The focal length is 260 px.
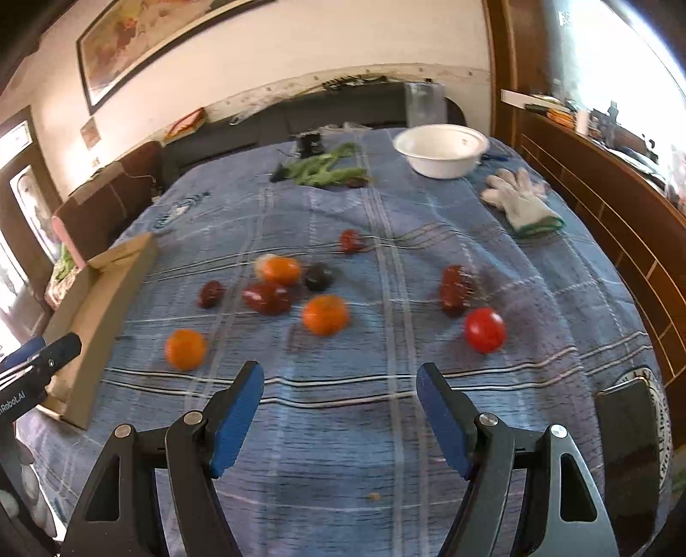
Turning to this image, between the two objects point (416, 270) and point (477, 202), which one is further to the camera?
point (477, 202)

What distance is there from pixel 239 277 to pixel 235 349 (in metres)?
0.092

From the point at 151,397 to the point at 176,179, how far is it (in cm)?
170.1

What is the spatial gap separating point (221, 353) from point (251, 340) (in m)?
0.028

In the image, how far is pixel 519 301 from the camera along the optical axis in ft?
0.565

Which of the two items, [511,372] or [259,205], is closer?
[511,372]

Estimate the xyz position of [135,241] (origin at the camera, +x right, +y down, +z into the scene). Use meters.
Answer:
(-0.325, -0.087, 0.322)

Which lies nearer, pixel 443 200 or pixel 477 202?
pixel 477 202

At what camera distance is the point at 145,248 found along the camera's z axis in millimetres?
301

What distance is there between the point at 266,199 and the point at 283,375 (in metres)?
0.283

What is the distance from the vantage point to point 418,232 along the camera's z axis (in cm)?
25.4

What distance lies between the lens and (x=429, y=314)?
7.59 inches

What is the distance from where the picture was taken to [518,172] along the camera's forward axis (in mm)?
299

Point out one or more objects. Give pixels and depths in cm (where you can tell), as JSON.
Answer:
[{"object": "white bowl", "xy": [442, 150], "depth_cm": 37.5}, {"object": "tomato", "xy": [485, 330], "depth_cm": 15.3}, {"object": "wooden ledge", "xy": [609, 189]}, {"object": "white glove", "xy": [521, 202], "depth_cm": 24.5}]

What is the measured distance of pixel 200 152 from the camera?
1257mm

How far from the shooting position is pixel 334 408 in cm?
15.4

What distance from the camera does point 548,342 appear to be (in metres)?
0.142

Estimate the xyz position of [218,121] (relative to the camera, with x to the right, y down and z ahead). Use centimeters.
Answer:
(-73.5, -105.7, 122.1)
